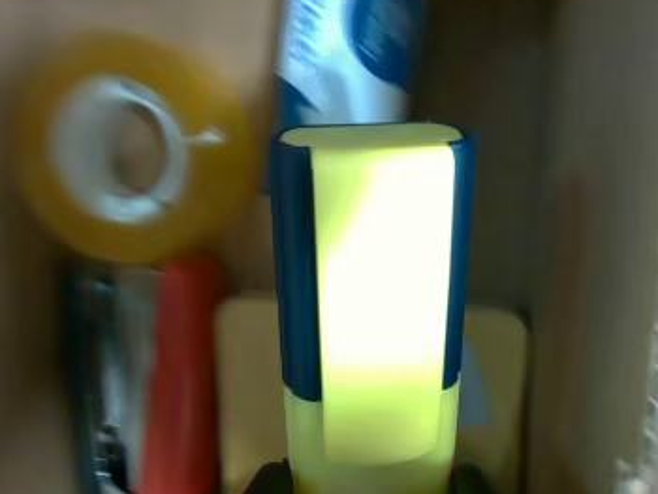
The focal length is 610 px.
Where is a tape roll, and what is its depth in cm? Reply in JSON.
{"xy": [117, 77], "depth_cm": 14.7}
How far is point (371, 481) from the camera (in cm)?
8.1
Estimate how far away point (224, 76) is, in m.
0.154
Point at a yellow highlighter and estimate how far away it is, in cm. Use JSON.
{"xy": [371, 181], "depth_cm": 6.8}
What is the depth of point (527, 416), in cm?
15.1
